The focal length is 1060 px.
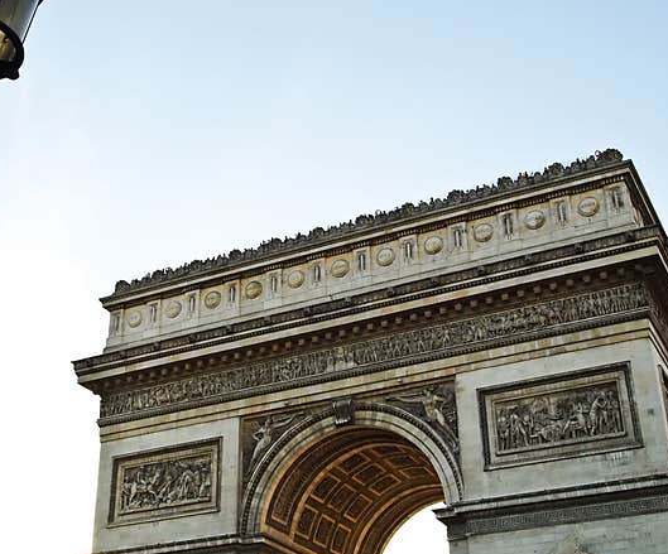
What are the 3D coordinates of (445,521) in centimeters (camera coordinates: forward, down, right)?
(2118, 486, 219)

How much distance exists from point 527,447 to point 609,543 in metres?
2.44

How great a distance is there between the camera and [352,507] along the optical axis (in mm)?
26117

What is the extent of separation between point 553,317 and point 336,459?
5902 mm

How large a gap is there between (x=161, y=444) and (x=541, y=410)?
879 cm

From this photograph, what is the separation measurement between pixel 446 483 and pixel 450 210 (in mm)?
6367

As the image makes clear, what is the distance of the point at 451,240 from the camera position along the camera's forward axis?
2413cm

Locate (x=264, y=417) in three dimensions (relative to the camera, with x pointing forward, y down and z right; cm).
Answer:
(2383, 316, -156)

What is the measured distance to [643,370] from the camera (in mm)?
20782

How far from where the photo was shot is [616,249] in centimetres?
2157

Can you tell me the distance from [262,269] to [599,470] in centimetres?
954

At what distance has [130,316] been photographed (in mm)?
26912

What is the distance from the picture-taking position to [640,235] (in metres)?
21.5

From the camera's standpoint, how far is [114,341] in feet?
87.9

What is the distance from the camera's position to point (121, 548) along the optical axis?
2343 cm

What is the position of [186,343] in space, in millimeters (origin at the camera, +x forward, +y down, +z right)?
(24935, 1584, -3491)

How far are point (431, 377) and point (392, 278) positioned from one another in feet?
9.12

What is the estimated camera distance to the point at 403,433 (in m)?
22.4
